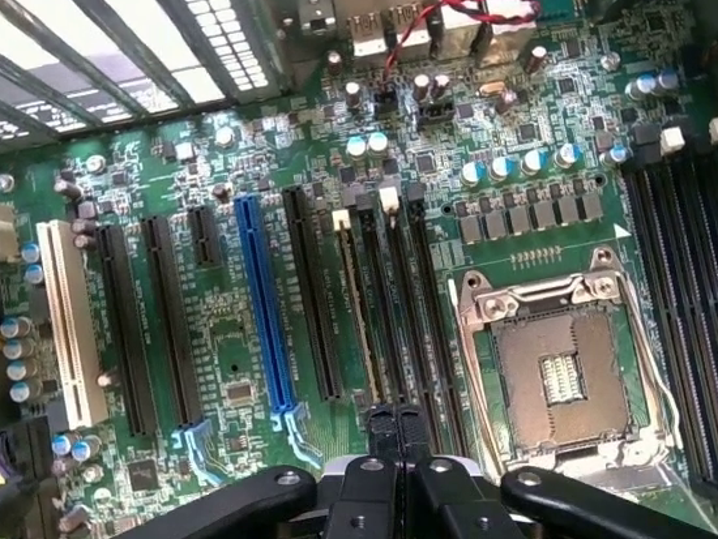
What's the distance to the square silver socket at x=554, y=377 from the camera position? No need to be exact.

Approximately 8 in

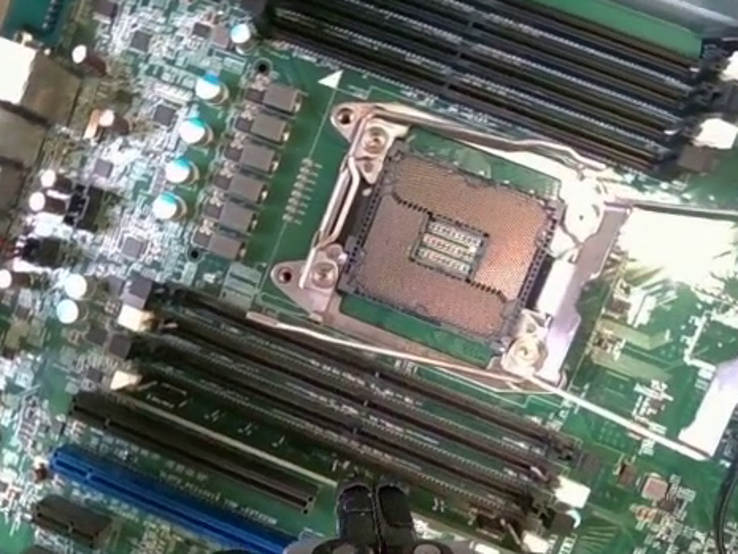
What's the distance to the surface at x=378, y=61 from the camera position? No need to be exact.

Approximately 8 in

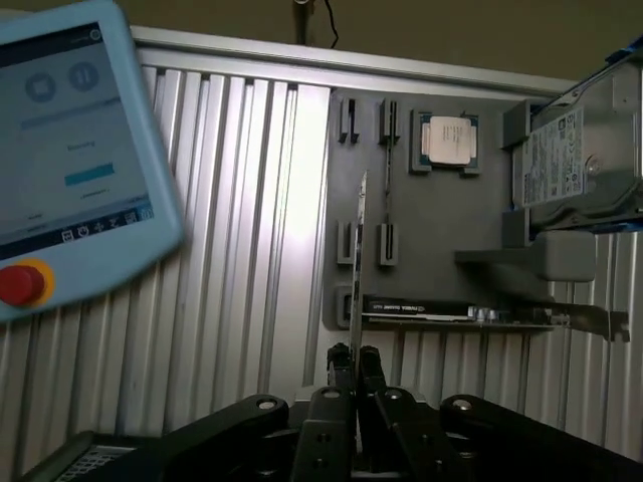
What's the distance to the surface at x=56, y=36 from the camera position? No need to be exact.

Approximately 12 in

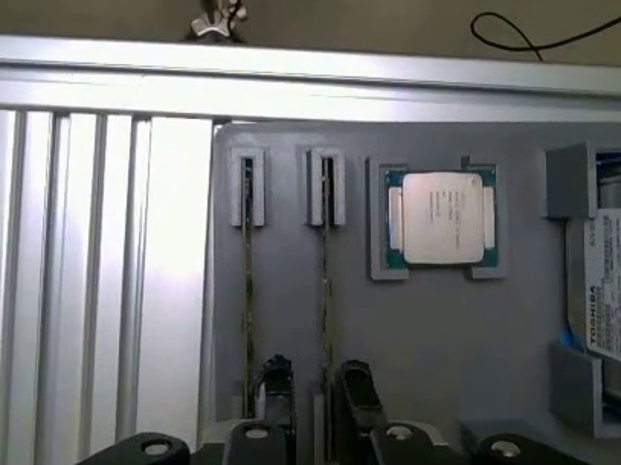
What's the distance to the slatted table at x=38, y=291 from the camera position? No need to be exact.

Approximately 11 in

